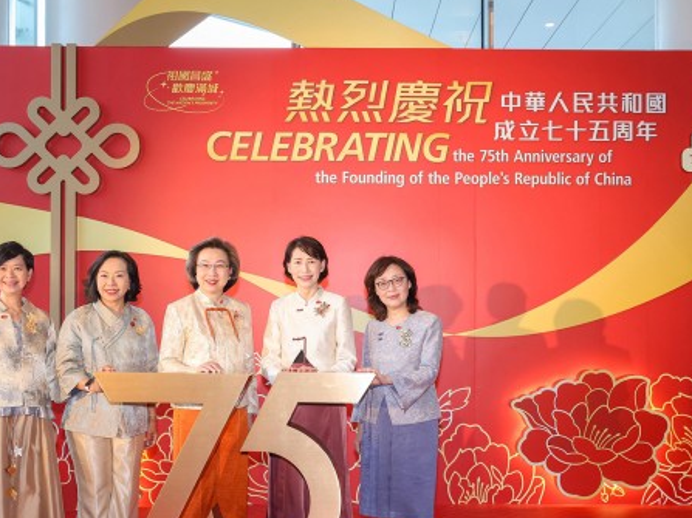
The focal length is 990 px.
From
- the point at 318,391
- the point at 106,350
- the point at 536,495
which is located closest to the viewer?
the point at 318,391

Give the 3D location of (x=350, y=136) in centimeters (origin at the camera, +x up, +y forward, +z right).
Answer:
(69, 562, 3)

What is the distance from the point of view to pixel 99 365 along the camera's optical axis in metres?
3.87

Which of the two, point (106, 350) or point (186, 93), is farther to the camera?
point (186, 93)

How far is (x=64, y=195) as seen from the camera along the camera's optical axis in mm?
5593

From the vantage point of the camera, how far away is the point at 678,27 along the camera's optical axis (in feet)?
22.6

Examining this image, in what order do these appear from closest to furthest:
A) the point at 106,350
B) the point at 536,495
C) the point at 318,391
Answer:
the point at 318,391
the point at 106,350
the point at 536,495

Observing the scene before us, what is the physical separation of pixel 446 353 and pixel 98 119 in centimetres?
236

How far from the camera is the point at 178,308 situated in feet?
13.3

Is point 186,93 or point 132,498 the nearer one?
point 132,498

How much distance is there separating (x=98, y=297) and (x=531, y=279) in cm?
261

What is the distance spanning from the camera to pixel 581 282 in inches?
220

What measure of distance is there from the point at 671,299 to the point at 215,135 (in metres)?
2.73

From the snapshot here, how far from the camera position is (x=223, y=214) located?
563 centimetres

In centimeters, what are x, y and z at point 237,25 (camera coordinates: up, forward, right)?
(155, 664, -72)

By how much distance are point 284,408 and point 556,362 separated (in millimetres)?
2684

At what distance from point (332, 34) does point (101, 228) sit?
1711 millimetres

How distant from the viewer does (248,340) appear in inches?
161

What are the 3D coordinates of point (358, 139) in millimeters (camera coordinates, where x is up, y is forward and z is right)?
(672, 5619, 71)

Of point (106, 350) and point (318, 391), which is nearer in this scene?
point (318, 391)

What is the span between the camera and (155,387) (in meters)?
3.30

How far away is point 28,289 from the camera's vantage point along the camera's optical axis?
5.61 m

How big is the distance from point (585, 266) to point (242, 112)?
7.00ft
